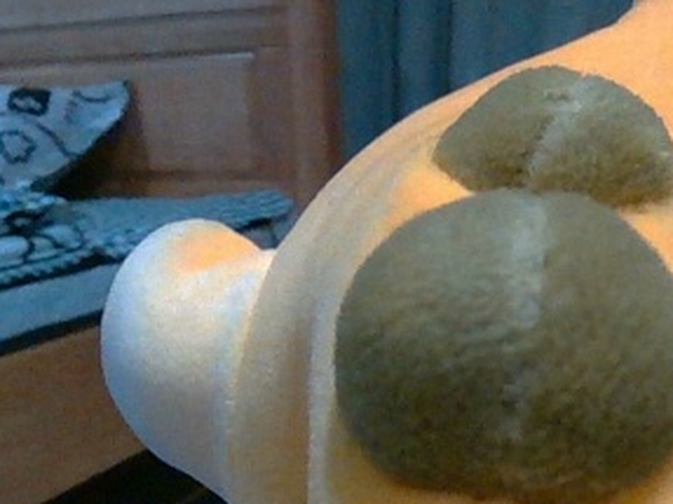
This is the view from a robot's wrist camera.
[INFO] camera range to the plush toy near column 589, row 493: 5.8 centimetres
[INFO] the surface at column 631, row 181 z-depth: 7.1 centimetres
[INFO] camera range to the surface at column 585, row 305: 5.9 centimetres
